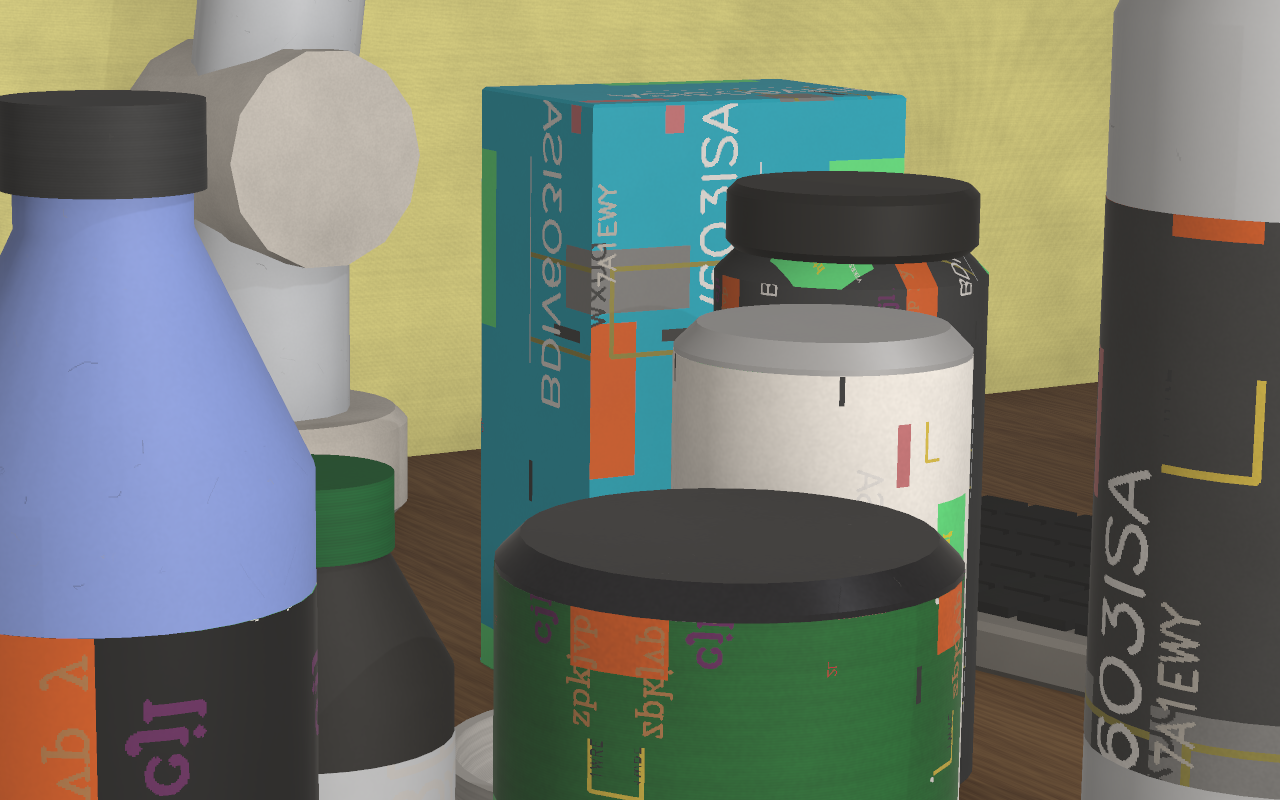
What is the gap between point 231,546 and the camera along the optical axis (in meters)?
0.403

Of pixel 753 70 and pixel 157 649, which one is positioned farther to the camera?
pixel 753 70

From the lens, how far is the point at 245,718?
1.343 ft

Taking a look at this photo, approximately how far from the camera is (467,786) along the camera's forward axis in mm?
593

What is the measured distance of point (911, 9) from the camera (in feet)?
3.752

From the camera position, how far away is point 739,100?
28.21 inches

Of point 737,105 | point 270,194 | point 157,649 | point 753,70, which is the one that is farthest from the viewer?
point 753,70

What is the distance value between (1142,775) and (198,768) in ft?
0.736

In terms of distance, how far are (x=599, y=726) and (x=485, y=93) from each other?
35.0 centimetres

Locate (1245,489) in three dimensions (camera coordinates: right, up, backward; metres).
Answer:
(0.113, -0.017, -0.538)

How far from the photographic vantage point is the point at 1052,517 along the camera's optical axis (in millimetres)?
889

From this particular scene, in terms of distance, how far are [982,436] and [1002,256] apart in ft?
1.777

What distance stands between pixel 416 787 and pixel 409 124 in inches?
18.80

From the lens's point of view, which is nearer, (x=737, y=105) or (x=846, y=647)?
(x=846, y=647)

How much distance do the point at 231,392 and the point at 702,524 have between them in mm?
86

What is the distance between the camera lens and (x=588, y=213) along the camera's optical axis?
2.306ft

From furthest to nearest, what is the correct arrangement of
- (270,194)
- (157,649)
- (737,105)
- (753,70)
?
(753,70) → (270,194) → (737,105) → (157,649)

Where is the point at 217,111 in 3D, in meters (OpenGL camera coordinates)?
(-0.133, 0.091, -0.902)

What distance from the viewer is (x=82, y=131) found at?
0.400 meters

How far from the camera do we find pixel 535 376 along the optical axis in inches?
28.97

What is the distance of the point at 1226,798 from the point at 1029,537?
0.315m

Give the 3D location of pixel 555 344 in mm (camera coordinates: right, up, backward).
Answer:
(-21, 14, -724)

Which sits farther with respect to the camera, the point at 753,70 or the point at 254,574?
the point at 753,70
